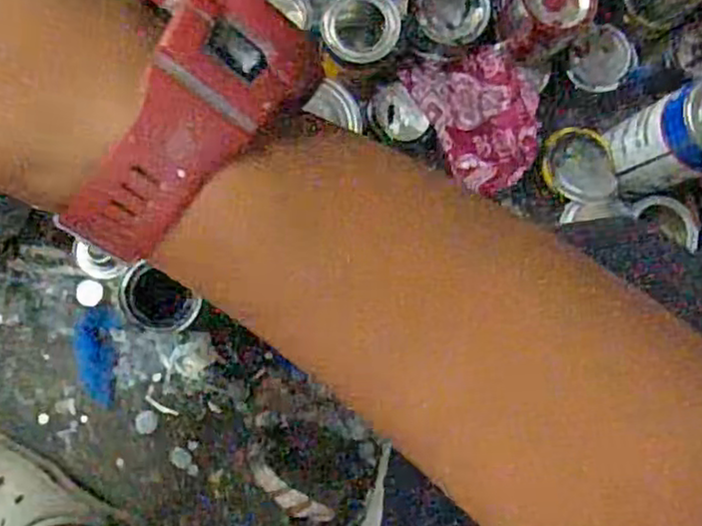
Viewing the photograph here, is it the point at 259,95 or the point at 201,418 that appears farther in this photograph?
the point at 201,418

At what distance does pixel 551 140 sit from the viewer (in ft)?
2.311

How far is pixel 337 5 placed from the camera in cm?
63.4

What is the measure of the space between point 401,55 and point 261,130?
54.8 cm

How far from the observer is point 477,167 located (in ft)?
2.190

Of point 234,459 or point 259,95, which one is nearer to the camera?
point 259,95

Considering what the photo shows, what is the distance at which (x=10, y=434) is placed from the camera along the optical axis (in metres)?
0.701

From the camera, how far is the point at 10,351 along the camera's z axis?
71.0 centimetres

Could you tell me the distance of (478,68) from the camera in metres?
0.689

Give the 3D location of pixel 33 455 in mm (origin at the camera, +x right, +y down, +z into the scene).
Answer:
(-322, 194, 698)

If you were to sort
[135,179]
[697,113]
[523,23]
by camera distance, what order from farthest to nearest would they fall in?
[523,23]
[697,113]
[135,179]

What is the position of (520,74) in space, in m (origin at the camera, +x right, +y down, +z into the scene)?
(0.170, -0.190, 0.689)

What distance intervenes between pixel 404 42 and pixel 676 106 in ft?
0.833

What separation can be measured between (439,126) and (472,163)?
0.048m

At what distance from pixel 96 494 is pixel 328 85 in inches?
18.43

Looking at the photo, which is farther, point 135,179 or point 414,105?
point 414,105

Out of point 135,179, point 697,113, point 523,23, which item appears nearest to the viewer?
point 135,179

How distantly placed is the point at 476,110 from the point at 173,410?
440mm

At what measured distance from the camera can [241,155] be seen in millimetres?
160

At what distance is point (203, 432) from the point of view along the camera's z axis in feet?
2.387

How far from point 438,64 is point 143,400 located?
462 mm

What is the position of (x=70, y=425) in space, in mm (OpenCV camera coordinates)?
(-291, 168, 714)

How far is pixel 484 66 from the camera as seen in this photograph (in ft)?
2.259
